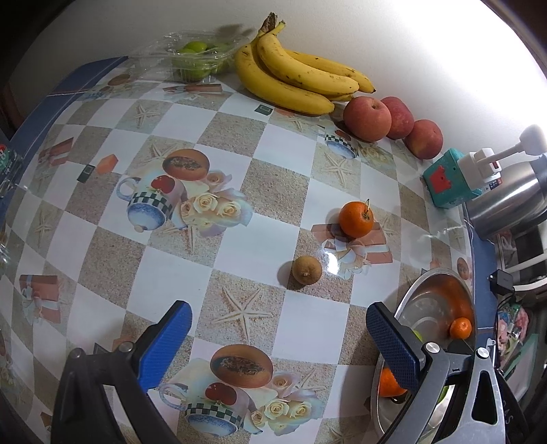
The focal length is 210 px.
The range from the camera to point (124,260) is 15.1 centimetres.
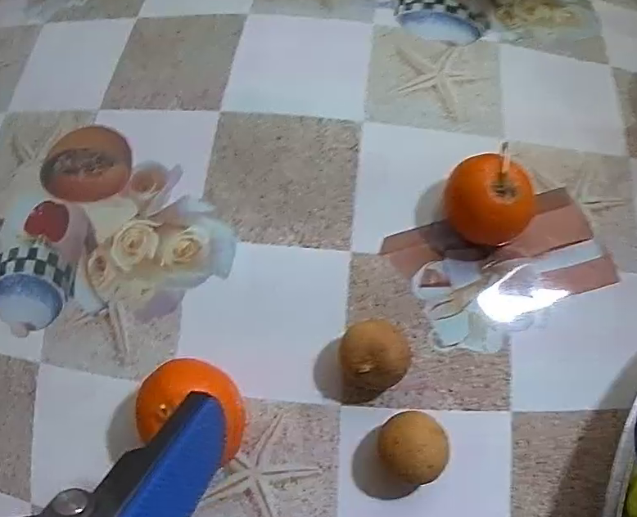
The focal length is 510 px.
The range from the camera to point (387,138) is 21.5 centimetres.
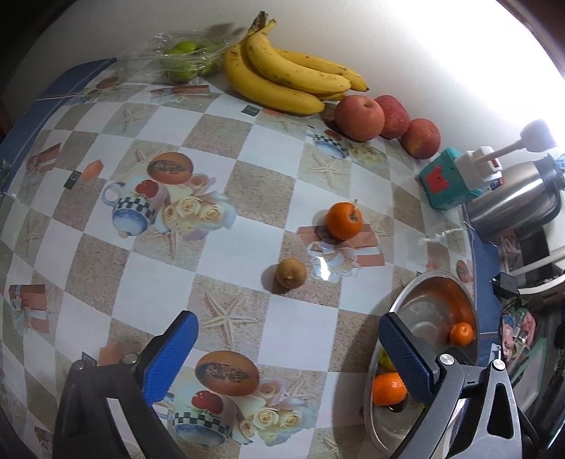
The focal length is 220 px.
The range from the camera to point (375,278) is 21.5 centimetres.
